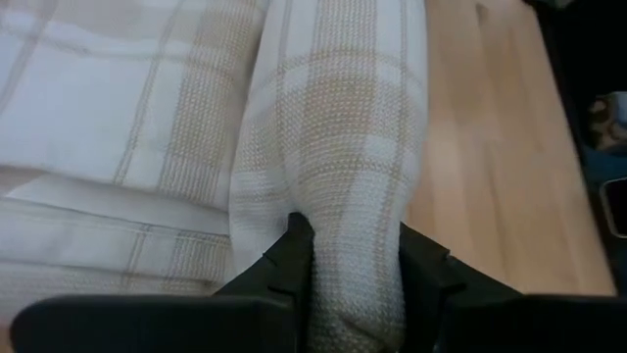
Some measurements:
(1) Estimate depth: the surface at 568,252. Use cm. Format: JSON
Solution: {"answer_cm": 20.9}
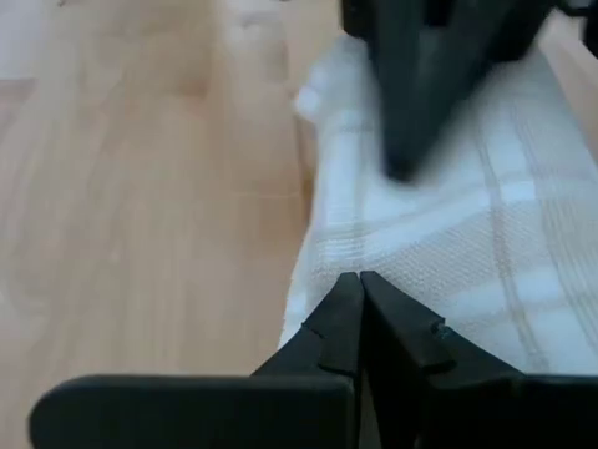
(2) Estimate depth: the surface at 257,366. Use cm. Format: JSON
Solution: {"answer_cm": 13.5}
